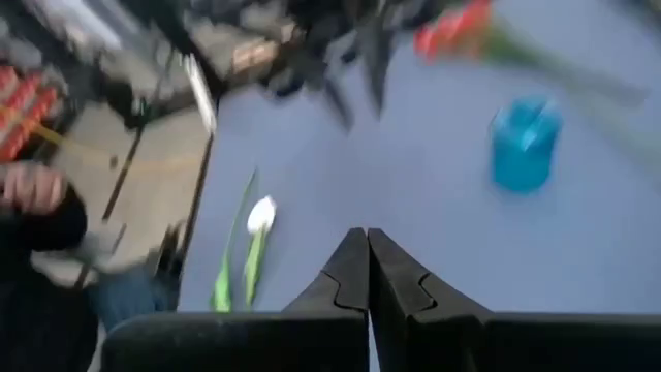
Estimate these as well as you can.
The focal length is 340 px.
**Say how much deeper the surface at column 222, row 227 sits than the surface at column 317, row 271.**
10 centimeters.

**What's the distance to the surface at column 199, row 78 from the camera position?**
69 centimeters.

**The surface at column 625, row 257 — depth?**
31 centimeters.

